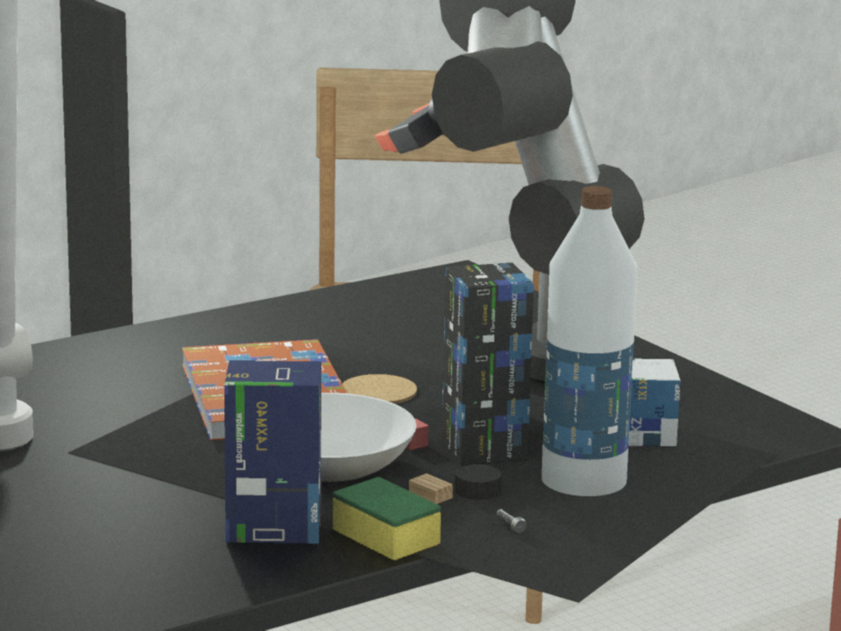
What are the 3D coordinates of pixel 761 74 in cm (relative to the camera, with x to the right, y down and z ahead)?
(96.2, -67.8, 649.9)

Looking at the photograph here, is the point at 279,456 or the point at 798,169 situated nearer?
the point at 279,456

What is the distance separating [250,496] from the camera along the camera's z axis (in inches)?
87.09

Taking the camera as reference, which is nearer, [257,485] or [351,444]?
[257,485]

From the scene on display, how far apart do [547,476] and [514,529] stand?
0.13 meters

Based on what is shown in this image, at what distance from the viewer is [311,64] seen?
17.493ft

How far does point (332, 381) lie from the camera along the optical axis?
8.482 ft

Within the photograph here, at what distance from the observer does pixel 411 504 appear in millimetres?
2221

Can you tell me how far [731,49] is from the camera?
20.926 feet

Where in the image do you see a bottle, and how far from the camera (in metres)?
(590, 354), 2.300 metres

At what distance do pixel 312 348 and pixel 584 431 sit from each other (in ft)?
1.54

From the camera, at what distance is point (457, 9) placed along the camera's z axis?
8.621ft

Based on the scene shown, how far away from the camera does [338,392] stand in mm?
2555

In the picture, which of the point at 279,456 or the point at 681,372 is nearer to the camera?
the point at 279,456

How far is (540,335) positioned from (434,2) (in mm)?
2974

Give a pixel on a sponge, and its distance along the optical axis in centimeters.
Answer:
(386, 518), 219.0 centimeters

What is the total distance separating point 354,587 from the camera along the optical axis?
216.3 cm

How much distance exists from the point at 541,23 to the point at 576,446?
546mm

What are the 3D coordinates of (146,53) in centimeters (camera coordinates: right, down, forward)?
(-59.3, -56.9, 499.8)
